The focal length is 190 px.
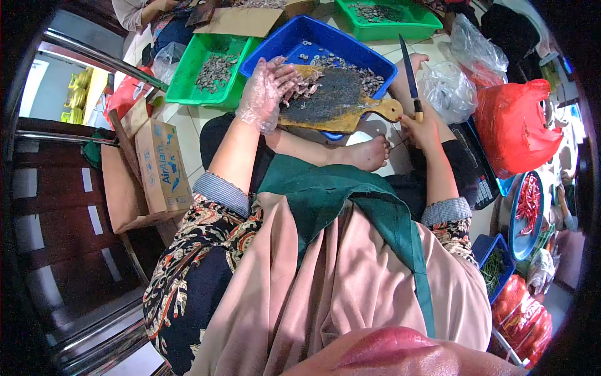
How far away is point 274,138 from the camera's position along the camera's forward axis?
1.581 ft

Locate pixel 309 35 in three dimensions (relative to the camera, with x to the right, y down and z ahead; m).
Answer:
(0.048, -0.566, 0.561)

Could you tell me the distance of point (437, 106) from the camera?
40.9 centimetres

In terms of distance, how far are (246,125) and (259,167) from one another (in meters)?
0.14

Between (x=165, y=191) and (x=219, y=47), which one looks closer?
(x=165, y=191)

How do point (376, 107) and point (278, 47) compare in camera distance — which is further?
point (278, 47)

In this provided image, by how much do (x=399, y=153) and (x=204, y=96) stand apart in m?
0.74

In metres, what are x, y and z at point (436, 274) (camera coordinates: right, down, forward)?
(0.165, 0.104, 0.165)

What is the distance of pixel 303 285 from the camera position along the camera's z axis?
0.15 m

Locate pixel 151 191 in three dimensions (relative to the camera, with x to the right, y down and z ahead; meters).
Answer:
(-0.502, 0.017, 0.531)

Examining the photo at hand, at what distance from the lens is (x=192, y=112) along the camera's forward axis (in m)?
0.66

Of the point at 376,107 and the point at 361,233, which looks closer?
the point at 361,233

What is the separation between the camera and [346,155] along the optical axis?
1.664 ft

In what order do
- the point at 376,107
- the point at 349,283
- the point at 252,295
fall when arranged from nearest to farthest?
the point at 252,295
the point at 349,283
the point at 376,107

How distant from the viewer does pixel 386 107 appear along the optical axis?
0.41m

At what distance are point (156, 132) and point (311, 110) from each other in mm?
567

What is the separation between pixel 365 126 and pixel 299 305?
55.8cm

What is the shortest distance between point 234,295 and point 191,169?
688mm

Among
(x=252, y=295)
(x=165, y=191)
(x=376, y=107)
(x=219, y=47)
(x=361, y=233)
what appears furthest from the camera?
(x=219, y=47)

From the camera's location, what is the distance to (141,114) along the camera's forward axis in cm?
51.7

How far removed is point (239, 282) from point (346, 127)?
1.332ft

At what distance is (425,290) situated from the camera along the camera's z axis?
0.15 metres

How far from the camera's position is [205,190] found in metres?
0.32
